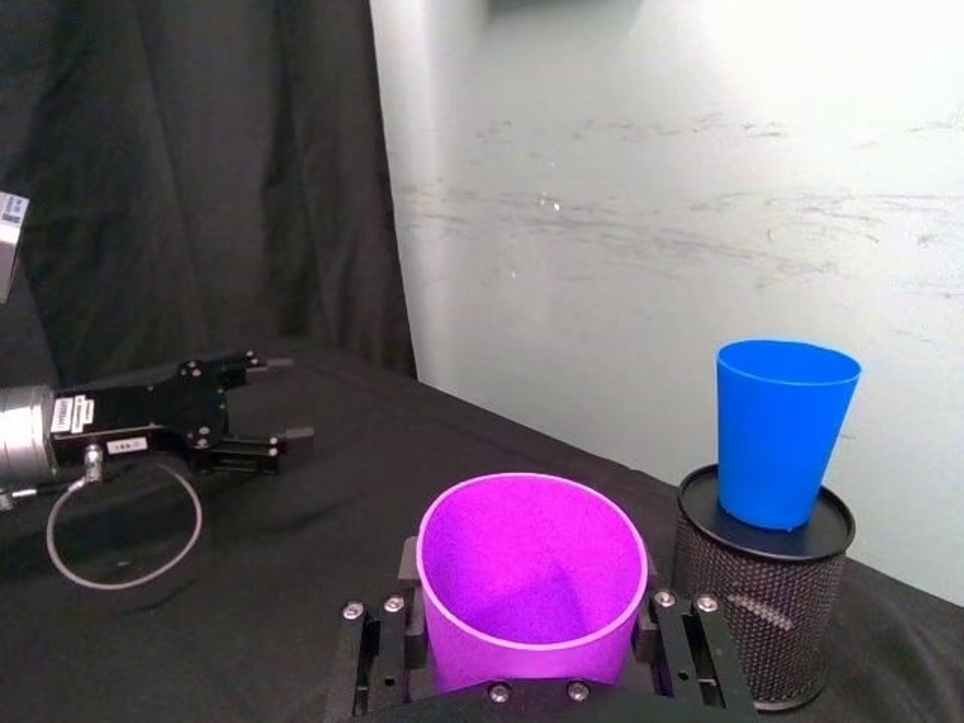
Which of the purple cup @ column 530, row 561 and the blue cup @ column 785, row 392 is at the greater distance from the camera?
Of the two, the purple cup @ column 530, row 561 and the blue cup @ column 785, row 392, the farther is the blue cup.
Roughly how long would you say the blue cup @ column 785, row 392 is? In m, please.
Physically, the blue cup @ column 785, row 392 is about 0.095 metres in length.
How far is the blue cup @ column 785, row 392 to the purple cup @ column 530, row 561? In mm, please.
The distance separating the blue cup @ column 785, row 392 and the purple cup @ column 530, row 561 is roughly 156 millimetres.
